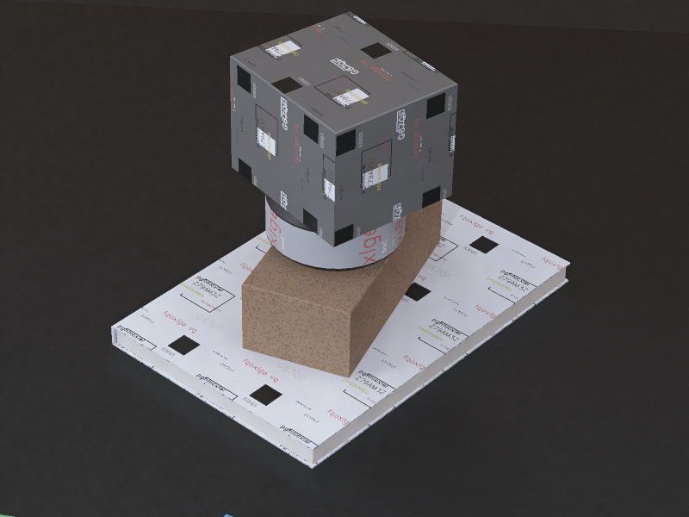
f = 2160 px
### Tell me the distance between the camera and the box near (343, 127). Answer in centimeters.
121 centimeters from the camera.

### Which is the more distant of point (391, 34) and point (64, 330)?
Point (391, 34) is farther.

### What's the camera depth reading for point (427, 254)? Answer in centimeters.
That's 138 centimeters.

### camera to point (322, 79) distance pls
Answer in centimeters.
That's 125 centimeters.

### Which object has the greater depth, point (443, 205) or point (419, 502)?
Point (443, 205) is more distant.

